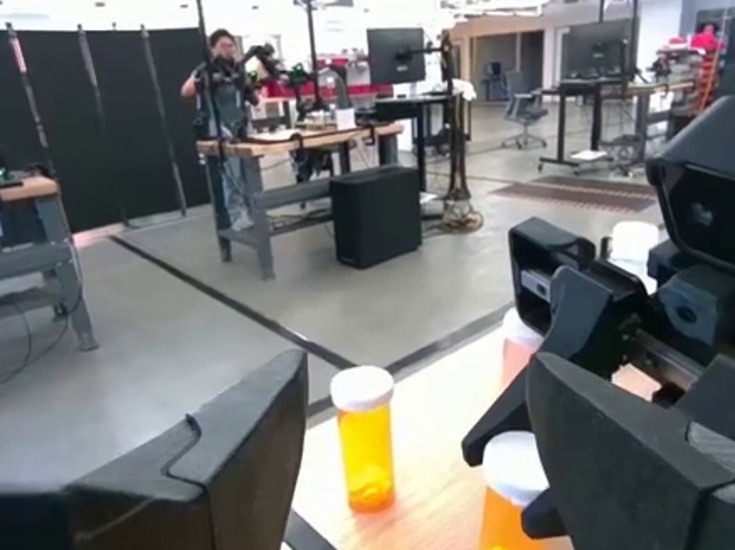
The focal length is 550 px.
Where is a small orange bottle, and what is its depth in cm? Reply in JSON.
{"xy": [362, 386], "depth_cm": 22.6}
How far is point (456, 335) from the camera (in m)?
2.575
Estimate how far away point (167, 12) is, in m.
4.729
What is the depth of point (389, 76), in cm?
399.3
